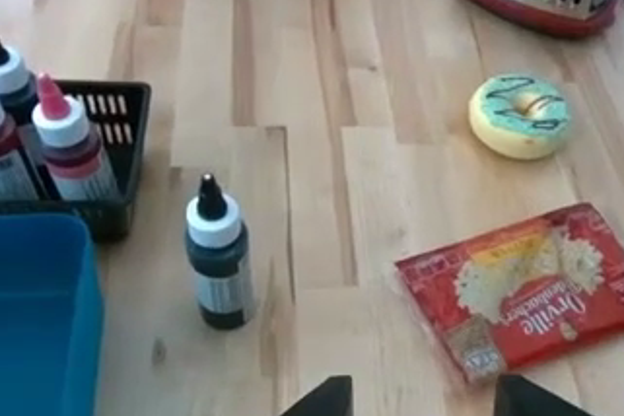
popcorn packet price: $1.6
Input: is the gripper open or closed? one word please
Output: open
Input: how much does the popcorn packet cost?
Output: the popcorn packet costs $1.6.
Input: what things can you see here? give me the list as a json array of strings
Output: ["donut", "red popcorn packet", "bottle with a black tip", "black basket with bottles", "blue bin", "red object at the top edge", "wooden table"]
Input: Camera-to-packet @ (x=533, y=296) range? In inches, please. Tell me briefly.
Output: It's roughly 16.4 inches from the lens.
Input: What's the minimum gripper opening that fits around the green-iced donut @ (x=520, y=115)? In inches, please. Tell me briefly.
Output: About 3.2 inches across.
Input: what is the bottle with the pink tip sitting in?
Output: the bottle with the pink tip is in a black basket.
